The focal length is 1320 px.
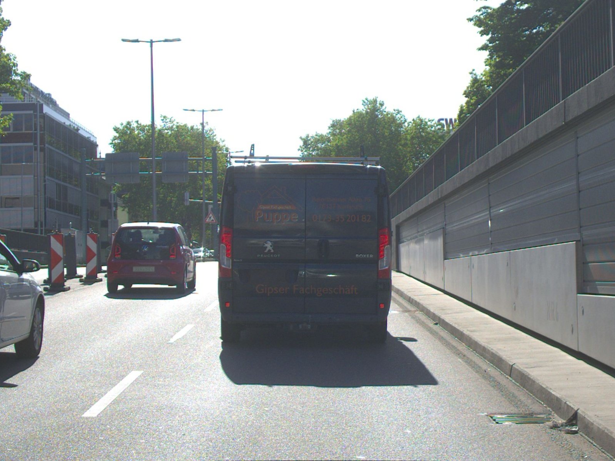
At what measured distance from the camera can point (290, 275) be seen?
14.6 metres

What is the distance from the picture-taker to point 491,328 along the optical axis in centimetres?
1664

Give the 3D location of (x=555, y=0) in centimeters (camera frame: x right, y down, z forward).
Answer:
(873, -804, 4635)

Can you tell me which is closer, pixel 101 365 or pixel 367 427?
pixel 367 427

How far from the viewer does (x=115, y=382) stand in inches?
477

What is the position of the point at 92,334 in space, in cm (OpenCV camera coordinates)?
(-277, 134, 1701)

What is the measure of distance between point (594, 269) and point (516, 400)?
1915 mm

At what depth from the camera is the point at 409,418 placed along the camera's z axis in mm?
10020

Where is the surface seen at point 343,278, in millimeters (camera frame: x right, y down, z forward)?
(411, 535, 14816)

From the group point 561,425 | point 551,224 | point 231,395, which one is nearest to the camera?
point 561,425

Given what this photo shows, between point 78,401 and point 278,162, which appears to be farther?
point 278,162

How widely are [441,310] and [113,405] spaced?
10.5m

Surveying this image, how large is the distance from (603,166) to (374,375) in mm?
2985

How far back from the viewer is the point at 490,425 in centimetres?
967

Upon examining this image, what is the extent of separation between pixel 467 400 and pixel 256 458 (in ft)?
10.4

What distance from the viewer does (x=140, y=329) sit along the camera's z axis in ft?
59.2

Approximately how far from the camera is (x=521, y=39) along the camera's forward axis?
46601 mm

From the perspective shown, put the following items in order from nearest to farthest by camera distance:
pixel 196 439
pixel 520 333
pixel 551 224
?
pixel 196 439 → pixel 551 224 → pixel 520 333

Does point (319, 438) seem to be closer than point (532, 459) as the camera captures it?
No

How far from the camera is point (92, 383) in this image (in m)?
11.9

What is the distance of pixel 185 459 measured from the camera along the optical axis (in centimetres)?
826

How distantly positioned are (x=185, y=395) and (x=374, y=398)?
5.28 feet

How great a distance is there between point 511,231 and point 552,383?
6.62m
